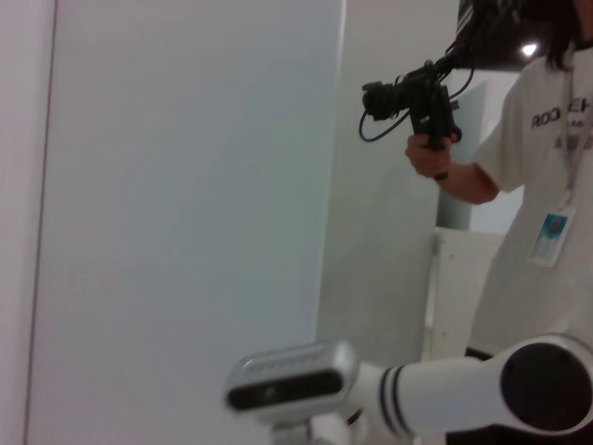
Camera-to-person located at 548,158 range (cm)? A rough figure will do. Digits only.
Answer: 93
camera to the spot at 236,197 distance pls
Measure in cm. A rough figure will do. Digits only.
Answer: 77
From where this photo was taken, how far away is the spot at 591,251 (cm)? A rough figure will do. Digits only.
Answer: 81
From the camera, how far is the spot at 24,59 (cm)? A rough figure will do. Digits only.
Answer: 71
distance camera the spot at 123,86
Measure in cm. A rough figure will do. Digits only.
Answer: 77
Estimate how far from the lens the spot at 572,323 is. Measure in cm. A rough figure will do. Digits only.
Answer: 81
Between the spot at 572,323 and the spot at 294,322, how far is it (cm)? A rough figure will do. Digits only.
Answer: 40
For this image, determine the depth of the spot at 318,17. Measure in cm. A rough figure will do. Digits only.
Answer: 76
